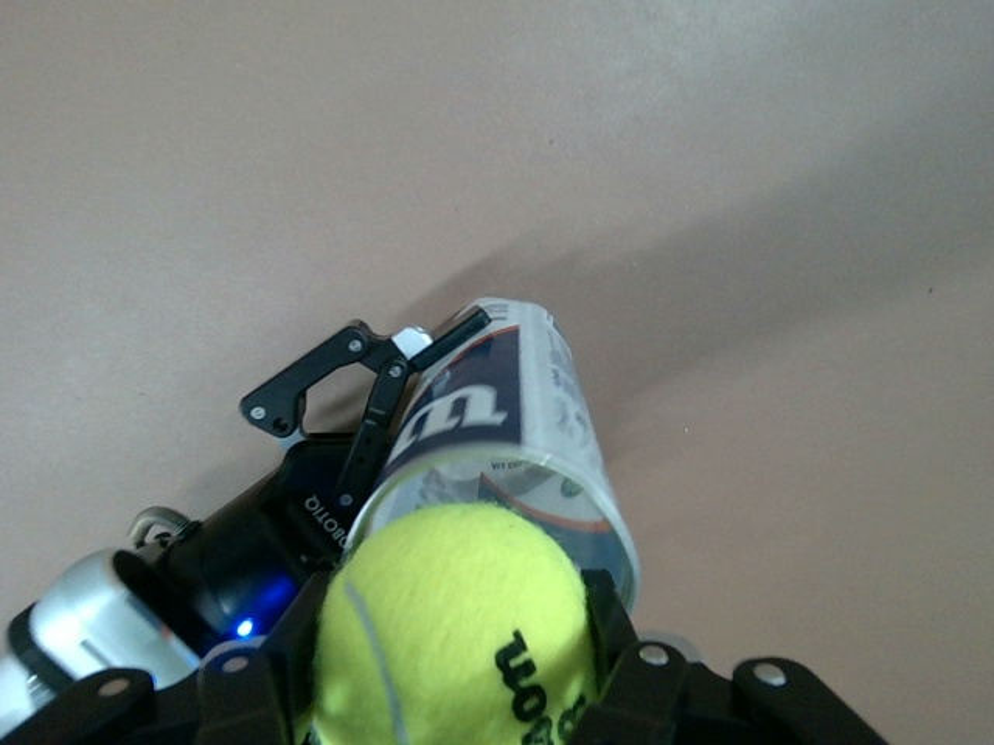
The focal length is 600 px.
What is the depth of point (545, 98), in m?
0.310
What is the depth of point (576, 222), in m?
0.328
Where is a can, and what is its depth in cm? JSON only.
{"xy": [494, 422], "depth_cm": 18.4}
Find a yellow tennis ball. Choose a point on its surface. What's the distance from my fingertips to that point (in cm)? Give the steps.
Where the fingertips would meet: pixel (461, 593), depth ≈ 16.4 cm
Yellow tennis ball: pixel (454, 635), depth ≈ 11.1 cm
Forward = object depth − fingertip depth = 11.1 − 16.4 = -5.3 cm
Right of the fingertips ≈ 0.2 cm
Down from the fingertips ≈ -1.1 cm
Total distance = √(forward² + right² + down²) = √((-5.3)² + 0.2² + (-1.1)²) = 5.4 cm
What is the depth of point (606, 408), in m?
0.361
